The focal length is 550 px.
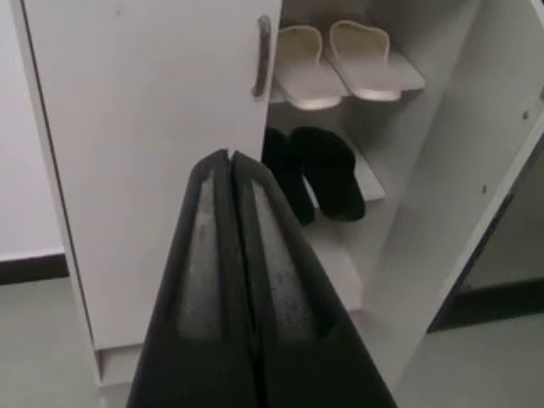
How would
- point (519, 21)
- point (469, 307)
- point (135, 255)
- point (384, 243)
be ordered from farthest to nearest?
point (469, 307) > point (384, 243) > point (135, 255) > point (519, 21)

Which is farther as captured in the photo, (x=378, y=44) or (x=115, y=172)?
(x=378, y=44)

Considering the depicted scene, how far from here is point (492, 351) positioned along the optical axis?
1254 mm

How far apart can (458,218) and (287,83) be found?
296 millimetres

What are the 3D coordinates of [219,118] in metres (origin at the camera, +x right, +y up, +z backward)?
(-0.063, 0.100, -0.644)

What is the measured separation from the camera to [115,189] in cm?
66.4

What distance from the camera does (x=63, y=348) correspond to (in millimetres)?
1075

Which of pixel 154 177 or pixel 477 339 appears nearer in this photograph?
pixel 154 177

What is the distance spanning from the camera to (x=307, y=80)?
2.449 ft

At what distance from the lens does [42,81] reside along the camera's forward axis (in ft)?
1.724

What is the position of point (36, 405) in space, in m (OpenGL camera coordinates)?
(-0.448, -0.385, -0.996)

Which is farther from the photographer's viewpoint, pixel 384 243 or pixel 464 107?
pixel 384 243

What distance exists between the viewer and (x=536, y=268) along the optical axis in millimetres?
1184

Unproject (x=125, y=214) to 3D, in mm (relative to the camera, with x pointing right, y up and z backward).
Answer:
(-193, -14, -703)

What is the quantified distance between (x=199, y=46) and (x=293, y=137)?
46.9cm

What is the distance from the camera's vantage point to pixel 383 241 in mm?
987

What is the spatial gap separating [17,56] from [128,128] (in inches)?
13.13

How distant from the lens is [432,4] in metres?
0.762

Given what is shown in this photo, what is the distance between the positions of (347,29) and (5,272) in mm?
841

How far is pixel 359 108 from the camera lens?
99.4cm

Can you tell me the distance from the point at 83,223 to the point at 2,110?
320mm

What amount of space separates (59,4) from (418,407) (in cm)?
100.2

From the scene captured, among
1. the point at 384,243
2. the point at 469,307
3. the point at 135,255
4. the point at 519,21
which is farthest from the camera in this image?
the point at 469,307
